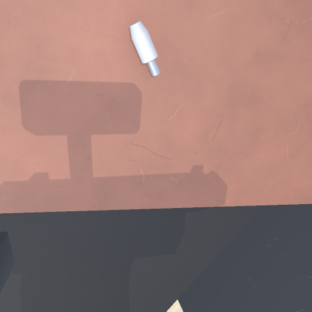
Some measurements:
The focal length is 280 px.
the surface at (37,243)-to-surface at (272,252) depth gap: 14.9 inches
camera-to-plug seen at (144,46) distance: 6.7 inches
farther object (the surface at (80,172) | the surface at (79,17)): The surface at (80,172)
spatial distance the surface at (80,172) to the plug seen at (144,46): 3.8 inches
the surface at (73,45) depth value: 6.6 inches
